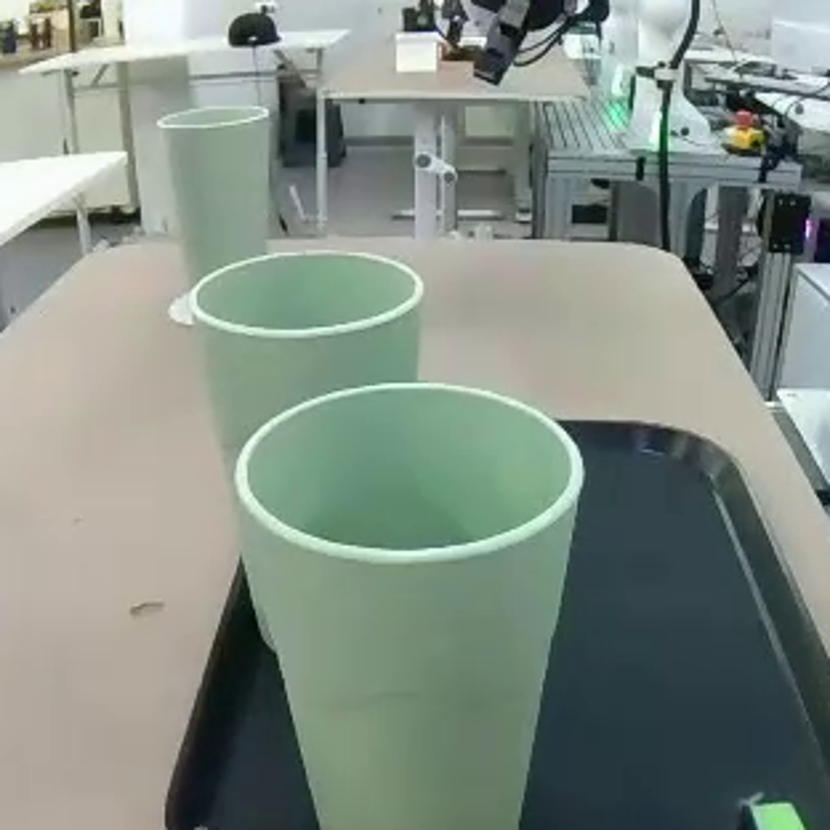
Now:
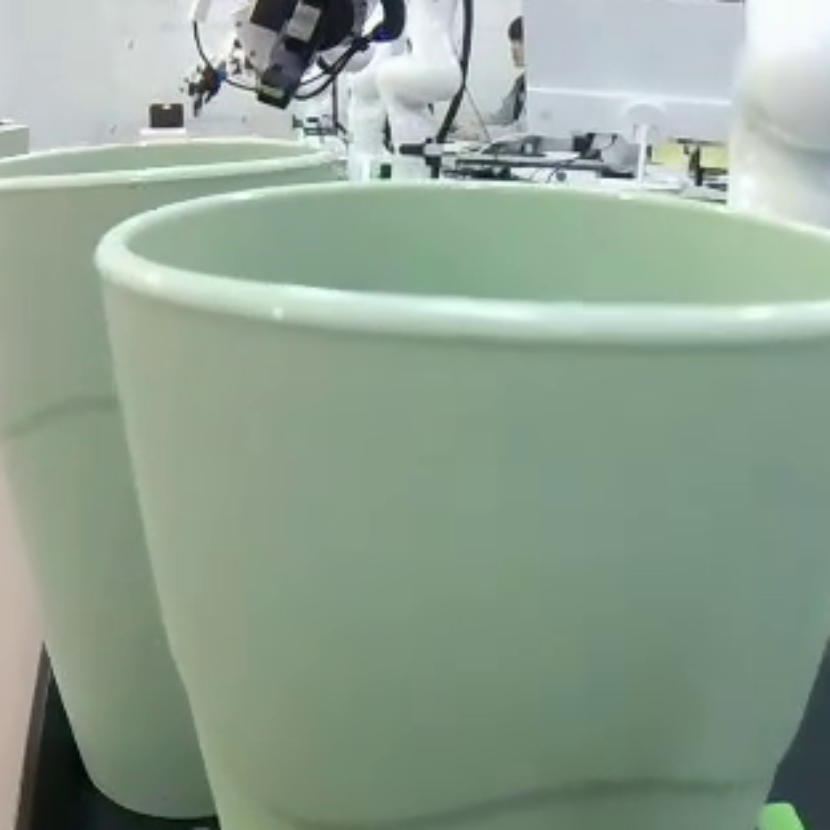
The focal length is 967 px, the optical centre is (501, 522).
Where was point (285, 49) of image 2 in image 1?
[500, 32]
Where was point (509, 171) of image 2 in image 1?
[748, 102]
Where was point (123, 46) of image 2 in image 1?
out of view
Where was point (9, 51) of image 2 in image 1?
out of view
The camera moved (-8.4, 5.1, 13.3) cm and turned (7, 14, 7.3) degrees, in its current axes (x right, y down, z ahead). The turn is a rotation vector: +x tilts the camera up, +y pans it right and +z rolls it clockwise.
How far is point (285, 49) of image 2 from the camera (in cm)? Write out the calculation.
In image 1: (500, 32)
Lens distortion: too large to triangulate
Depth ≈ 72.2 cm
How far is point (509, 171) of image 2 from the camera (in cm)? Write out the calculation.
In image 1: (748, 102)
Lens distortion: too large to triangulate
Depth ≈ 253.1 cm
